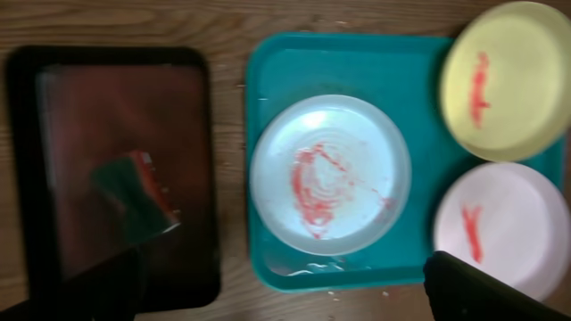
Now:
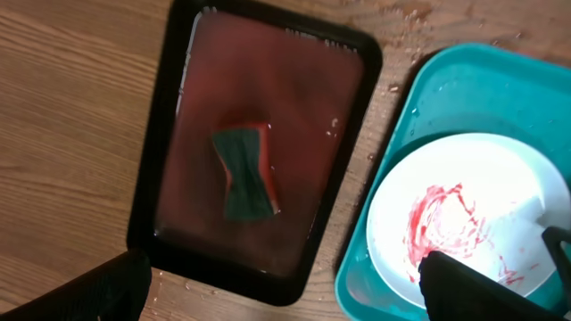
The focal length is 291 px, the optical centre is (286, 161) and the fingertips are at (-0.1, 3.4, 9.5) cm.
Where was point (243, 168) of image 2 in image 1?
[126, 193]
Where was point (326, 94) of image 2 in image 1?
[181, 107]
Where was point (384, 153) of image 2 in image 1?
[248, 139]
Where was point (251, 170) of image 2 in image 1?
[135, 192]
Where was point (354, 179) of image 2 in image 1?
[235, 170]
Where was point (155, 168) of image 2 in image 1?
[42, 226]
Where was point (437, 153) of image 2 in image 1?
[289, 123]
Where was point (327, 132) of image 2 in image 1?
[194, 137]
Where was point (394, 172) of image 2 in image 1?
[261, 151]
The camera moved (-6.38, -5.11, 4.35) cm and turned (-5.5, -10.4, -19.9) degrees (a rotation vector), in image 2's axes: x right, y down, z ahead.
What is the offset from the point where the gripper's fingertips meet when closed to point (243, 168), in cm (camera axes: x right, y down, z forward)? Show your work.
Match in image 1: (126, 193)
Lens distortion: small
With the camera's turn undone = (126, 193) rotated by (5.5, 10.4, 19.9) degrees = (191, 121)
Disparity in x = 191 - 243 = -52 px
Pixels from centre = 191 - 286 = -95 px
Depth = (focal length × move right - pixels from centre × move ahead) / disparity = (291 × (-6.38) - (-95) × 4.35) / (-52) = (-1856.58 - (-413.25)) / (-52) = -1443.33 / (-52) = 27.8 cm
Right of the camera = (x - centre x) × depth / focal length = (243 - 286) × 27.8 / 291 = -4.1 cm
Down from the camera = (y - centre y) × depth / focal length = (168 - 161) × 27.8 / 291 = 0.7 cm
From the fingertips = (right, down, depth) - fingertips = (-4.1, 0.7, 27.8) - (-0.1, 3.4, 9.5) = (-4.0, -2.7, 18.3) cm
Between the fingers? no
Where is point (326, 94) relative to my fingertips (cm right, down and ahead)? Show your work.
Match in image 1: (181, 107)
Lens distortion: small
With the camera's turn undone = (181, 107) rotated by (5.5, 10.4, 19.9) degrees = (263, 57)
Disparity in x = 263 - 326 = -63 px
Pixels from centre = 263 - 286 = -23 px
Depth = (focal length × move right - pixels from centre × move ahead) / disparity = (291 × (-6.38) - (-23) × 4.35) / (-63) = (-1856.58 - (-100.05)) / (-63) = -1756.53 / (-63) = 27.9 cm
Right of the camera = (x - centre x) × depth / focal length = (326 - 286) × 27.9 / 291 = 3.8 cm
Down from the camera = (y - centre y) × depth / focal length = (94 - 161) × 27.9 / 291 = -6.4 cm
From the fingertips = (right, down, depth) - fingertips = (3.8, -6.4, 27.9) - (-0.1, 3.4, 9.5) = (3.9, -9.8, 18.4) cm
Between the fingers? no
